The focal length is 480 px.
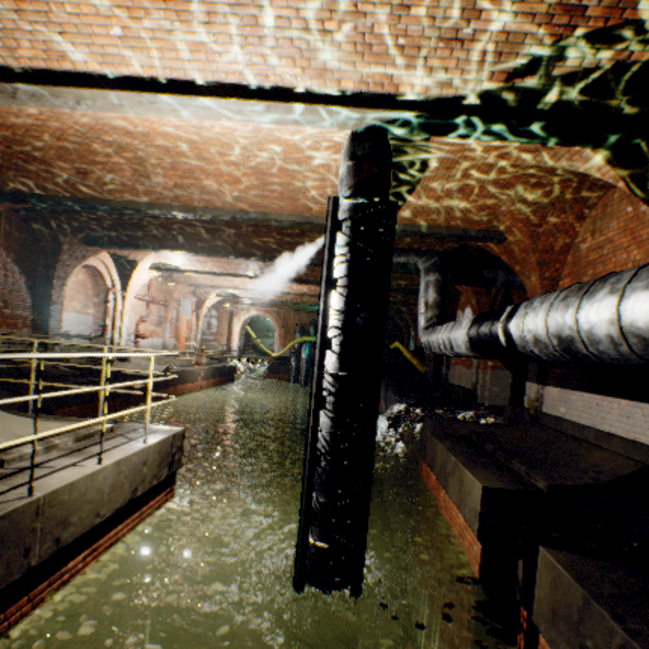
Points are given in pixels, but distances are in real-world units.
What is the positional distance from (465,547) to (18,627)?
18.1 ft

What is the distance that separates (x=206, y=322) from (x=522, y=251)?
33.9 m

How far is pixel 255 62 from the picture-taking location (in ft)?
17.3

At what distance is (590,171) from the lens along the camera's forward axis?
6704mm

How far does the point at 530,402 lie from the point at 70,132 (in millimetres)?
10142

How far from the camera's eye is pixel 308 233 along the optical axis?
13.6 m

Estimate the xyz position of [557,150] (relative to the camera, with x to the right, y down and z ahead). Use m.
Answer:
(3.21, -2.36, 6.76)

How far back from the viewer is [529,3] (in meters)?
4.30

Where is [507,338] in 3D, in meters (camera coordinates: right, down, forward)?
(1.79, 0.16, 4.68)

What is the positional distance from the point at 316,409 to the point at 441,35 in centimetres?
393

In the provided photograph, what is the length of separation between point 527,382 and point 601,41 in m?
7.74

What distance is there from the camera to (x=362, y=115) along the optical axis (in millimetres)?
5678

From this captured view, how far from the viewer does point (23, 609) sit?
14.4ft

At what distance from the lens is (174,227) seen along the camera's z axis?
14375 mm

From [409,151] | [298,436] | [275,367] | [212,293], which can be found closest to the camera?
[409,151]

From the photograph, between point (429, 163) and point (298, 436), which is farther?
point (298, 436)

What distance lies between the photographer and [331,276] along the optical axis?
18.1ft

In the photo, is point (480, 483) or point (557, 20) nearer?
point (557, 20)

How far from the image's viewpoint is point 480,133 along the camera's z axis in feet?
19.1

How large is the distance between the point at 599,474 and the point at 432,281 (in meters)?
5.66

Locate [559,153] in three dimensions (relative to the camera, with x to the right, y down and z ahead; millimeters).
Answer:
(3253, -2340, 6809)

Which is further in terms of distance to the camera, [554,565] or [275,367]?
[275,367]

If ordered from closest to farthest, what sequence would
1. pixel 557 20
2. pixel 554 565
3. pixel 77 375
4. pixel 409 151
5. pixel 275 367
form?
pixel 554 565
pixel 557 20
pixel 409 151
pixel 77 375
pixel 275 367
